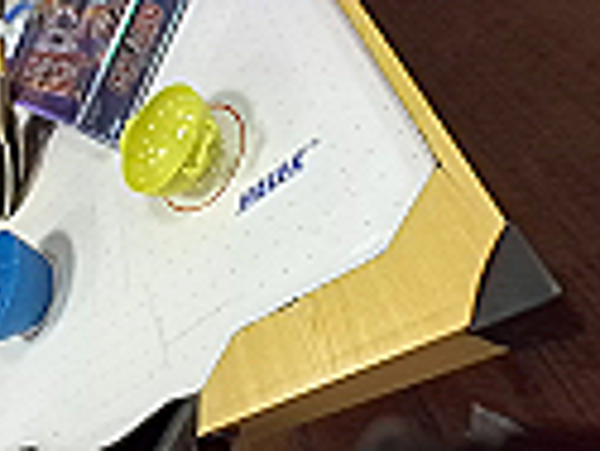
Find the distance between the yellow-green bowl @ [170, 136] and the camera. -> It's 45.7 cm away.
How far are pixel [175, 247] and the yellow-green bowl @ [170, 136] from each other? -> Around 12.0 cm, point to point.
Please report the distance between the lens and pixel [112, 429]. -> Maybe 41.5 cm.
How far is pixel [98, 136] from me, looking through this camera? -> That's 52.7 cm.
how far pixel [98, 136] from pixel [309, 31] -> Straight line: 29.6 cm.
What distance separates pixel [309, 31] from the camera? -> Depth: 40.6 cm.
Say which is nearer to the lens: pixel [376, 179] or pixel [175, 247]. -> Pixel [376, 179] is closer.
Need depth of pixel [314, 151] from the camera. -> 36.0 cm, roughly.
